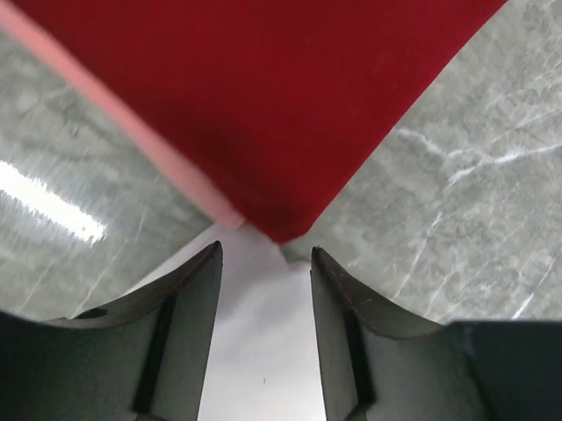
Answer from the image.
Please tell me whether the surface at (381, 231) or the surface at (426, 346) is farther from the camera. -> The surface at (381, 231), it's more distant.
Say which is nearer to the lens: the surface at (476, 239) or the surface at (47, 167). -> the surface at (47, 167)
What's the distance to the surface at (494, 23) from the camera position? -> That's 20cm.
